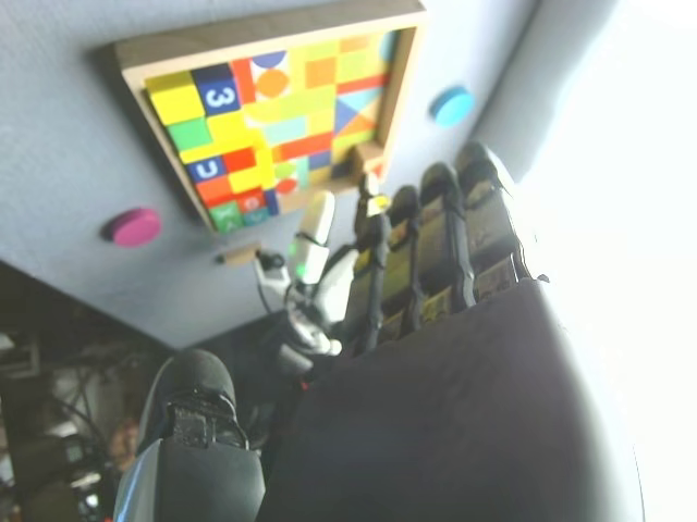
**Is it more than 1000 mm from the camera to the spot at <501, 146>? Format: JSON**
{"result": false}

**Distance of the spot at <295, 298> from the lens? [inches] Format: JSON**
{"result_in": 16.5}

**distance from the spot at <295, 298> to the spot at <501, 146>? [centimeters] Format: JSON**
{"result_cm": 44.6}

